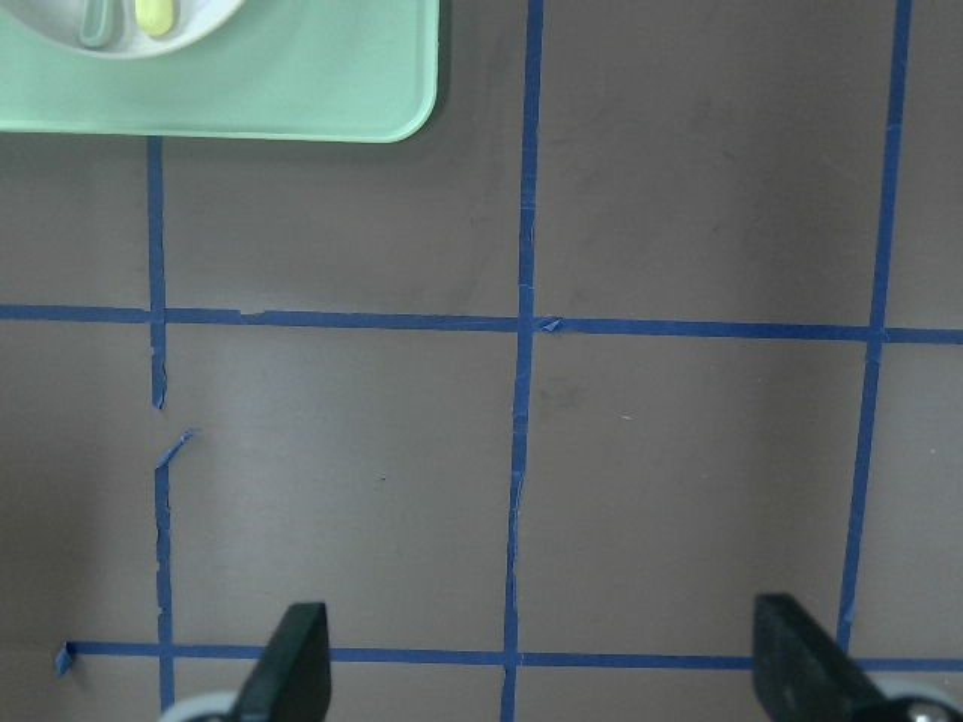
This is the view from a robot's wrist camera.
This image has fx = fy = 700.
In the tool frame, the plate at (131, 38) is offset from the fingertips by 23.6 cm to the left, 23.1 cm up and 29.8 cm forward.
